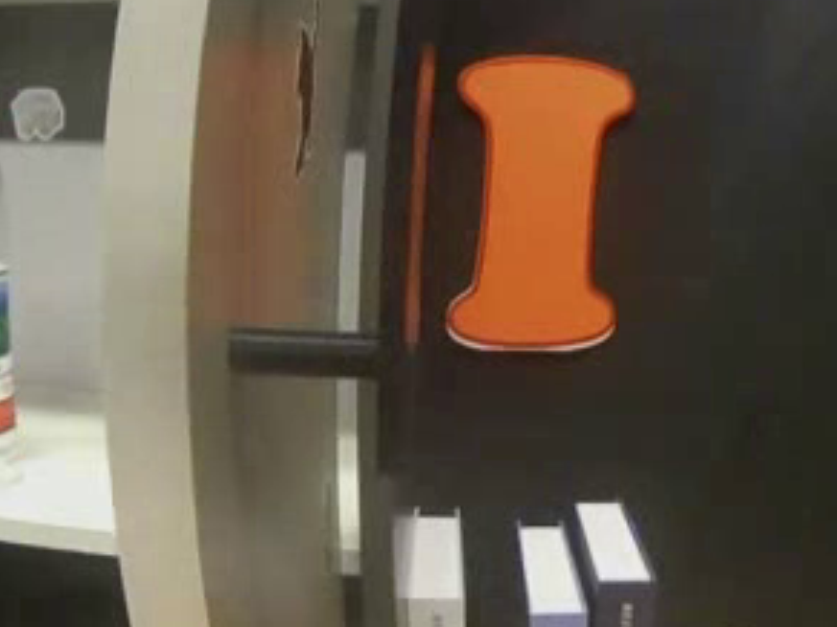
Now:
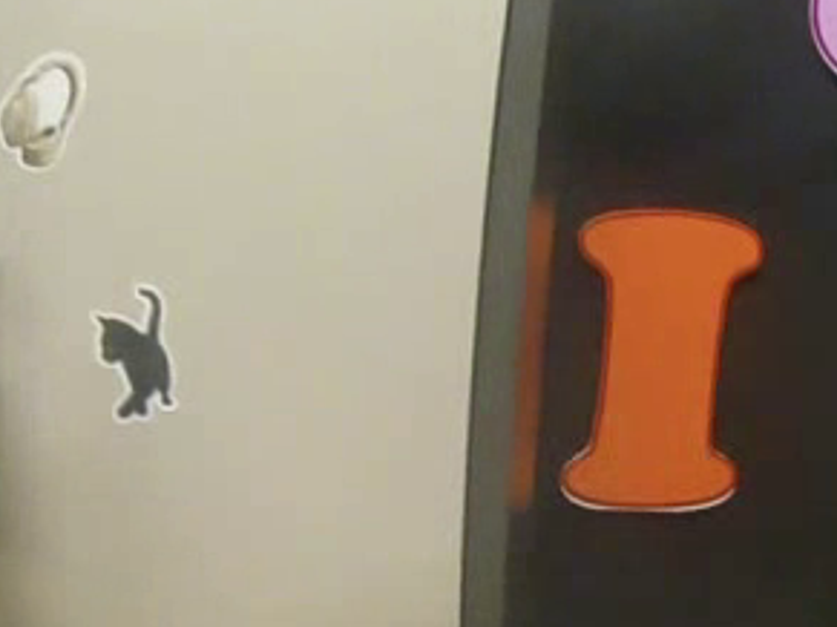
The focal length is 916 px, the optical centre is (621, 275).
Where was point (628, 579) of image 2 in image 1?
[514, 409]
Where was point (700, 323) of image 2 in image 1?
[576, 166]
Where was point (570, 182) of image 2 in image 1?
[449, 31]
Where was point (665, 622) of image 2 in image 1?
[550, 469]
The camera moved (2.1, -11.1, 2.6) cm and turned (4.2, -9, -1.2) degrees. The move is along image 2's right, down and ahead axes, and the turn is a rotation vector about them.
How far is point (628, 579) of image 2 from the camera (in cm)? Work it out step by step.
Match in image 1: (514, 409)
Lens distortion: too large to triangulate
Depth: about 88.6 cm
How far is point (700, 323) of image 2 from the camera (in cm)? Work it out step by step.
Match in image 1: (576, 166)
Lens distortion: too large to triangulate
Depth: about 89.5 cm
